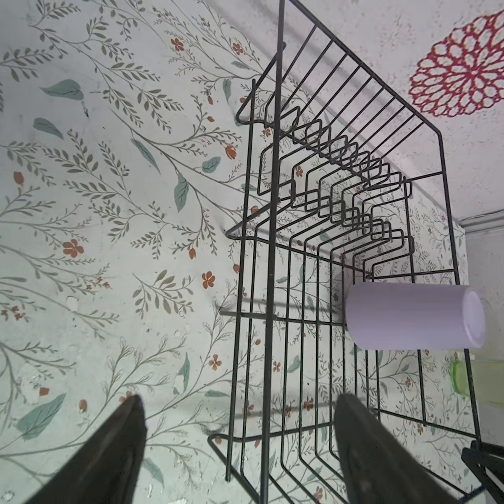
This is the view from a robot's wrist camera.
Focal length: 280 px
<question>Of the two upright gridlines in a rule-of-thirds overlay, which one, right or left, is closer to the frosted cup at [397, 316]?</question>
<answer>right</answer>
<question>A gripper heading camera-right to come level with the frosted cup halts here. Which error is this, stopped short or overshot?</question>
<answer>stopped short</answer>
